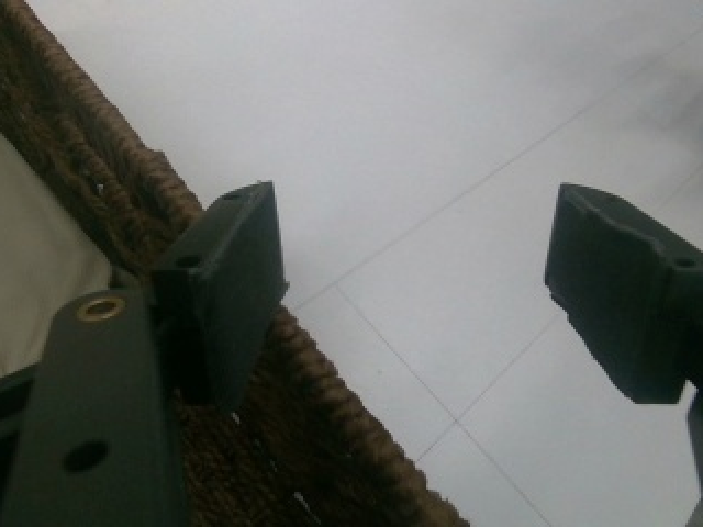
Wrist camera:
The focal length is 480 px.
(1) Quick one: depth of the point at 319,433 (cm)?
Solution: around 11.5 centimetres
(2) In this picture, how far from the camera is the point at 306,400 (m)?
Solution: around 0.111 metres
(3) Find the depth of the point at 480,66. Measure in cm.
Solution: around 36.7 centimetres
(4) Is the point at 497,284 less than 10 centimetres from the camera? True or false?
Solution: false
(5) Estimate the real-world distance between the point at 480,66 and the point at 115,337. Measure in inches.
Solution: around 14.3 inches
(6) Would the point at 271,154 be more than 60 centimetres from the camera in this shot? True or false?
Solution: false
